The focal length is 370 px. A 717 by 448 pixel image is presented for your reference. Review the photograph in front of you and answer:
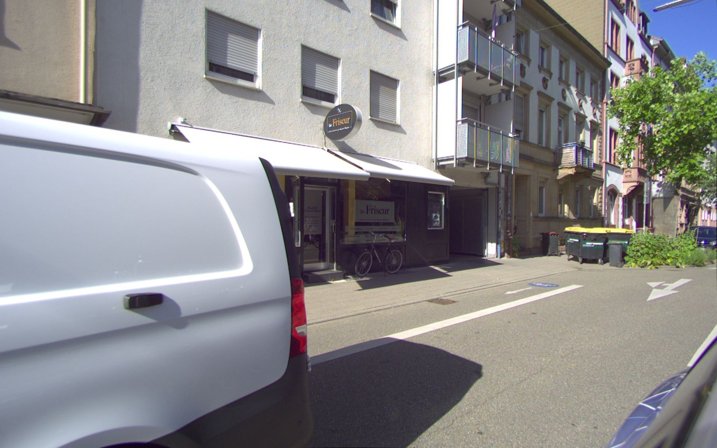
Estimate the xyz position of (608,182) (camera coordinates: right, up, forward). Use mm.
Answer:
(16016, 2245, 23260)

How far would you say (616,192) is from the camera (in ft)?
83.0

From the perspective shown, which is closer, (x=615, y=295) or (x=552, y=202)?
(x=615, y=295)

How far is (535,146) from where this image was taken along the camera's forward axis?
661 inches

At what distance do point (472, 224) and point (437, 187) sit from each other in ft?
13.8

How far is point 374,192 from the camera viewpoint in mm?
12832

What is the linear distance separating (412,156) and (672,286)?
23.9 feet

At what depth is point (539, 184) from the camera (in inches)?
673

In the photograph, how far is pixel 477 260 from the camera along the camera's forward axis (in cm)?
1333

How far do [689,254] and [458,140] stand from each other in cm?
1058

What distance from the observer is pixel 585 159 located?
18097mm

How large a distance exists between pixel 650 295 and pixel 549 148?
37.7ft

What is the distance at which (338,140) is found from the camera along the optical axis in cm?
959

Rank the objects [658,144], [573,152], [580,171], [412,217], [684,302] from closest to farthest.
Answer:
1. [684,302]
2. [412,217]
3. [658,144]
4. [573,152]
5. [580,171]

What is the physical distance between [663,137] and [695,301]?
10.0 meters

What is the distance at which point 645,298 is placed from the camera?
750 centimetres

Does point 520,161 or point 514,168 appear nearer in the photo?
point 520,161

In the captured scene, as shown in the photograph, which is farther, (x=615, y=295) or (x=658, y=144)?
(x=658, y=144)

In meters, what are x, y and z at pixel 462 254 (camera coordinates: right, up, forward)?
(4.56, -1.40, 15.55)

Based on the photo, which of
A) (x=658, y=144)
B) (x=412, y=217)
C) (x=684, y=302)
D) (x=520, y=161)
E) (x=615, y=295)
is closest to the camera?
(x=684, y=302)

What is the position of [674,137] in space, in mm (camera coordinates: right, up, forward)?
(12061, 2958, 13909)

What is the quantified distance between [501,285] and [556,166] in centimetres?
1139

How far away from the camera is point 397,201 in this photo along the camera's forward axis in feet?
40.6
